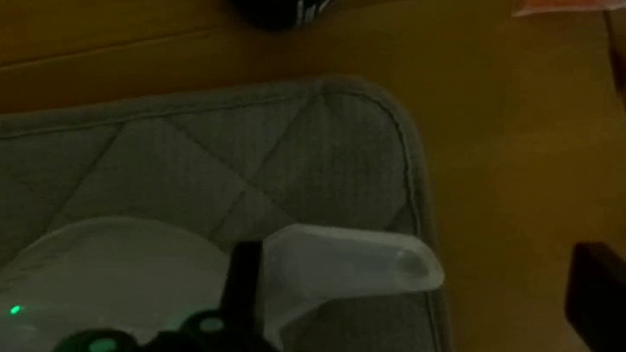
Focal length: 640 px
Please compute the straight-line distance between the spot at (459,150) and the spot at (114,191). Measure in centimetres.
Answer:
14.3
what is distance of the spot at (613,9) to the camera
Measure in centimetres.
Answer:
28.1
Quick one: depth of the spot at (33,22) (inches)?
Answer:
10.0
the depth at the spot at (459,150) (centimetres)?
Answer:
27.1
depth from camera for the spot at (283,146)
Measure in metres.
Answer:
0.258
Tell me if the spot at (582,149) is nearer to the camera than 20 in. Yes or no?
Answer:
yes
